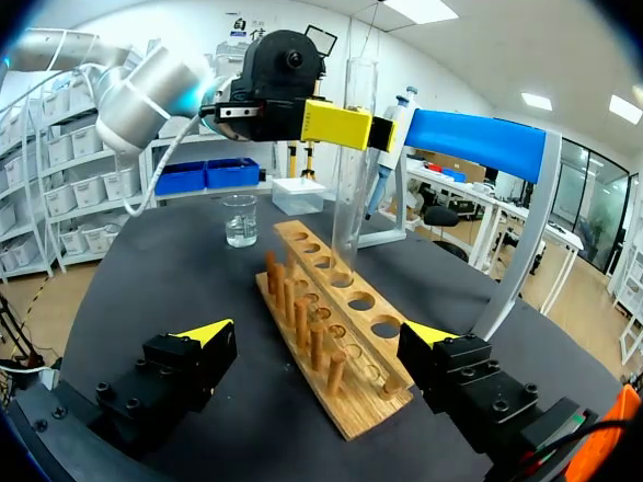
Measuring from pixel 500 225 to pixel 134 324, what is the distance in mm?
4475

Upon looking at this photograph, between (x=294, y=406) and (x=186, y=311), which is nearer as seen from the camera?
(x=294, y=406)

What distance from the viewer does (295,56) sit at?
0.16m

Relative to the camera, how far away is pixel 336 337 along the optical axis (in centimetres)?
22.6

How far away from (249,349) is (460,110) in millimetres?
4842

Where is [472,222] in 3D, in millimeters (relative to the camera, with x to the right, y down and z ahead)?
(2526, -307, 3265)

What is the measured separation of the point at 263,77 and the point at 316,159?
247.0 centimetres

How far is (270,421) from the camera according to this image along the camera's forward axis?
14.8cm

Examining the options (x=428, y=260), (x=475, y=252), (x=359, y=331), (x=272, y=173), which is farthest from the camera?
(x=272, y=173)

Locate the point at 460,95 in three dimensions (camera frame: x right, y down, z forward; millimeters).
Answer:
(2626, -2737, 3127)

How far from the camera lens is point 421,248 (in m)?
0.47

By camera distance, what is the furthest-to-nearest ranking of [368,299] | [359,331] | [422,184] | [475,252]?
1. [422,184]
2. [475,252]
3. [368,299]
4. [359,331]

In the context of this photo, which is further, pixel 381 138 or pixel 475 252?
pixel 475 252

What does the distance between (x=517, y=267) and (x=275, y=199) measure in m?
0.57

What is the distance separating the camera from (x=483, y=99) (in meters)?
3.46

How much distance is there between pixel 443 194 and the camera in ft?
9.62

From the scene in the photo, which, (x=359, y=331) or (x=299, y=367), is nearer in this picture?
(x=359, y=331)

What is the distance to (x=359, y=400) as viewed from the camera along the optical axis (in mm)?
161

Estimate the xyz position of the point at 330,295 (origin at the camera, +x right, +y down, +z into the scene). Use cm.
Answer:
(0.7, 4.4, 18.5)

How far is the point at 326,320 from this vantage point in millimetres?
252

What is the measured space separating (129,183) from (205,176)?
654mm

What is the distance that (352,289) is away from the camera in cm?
18.9

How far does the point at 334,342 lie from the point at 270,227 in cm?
33.6
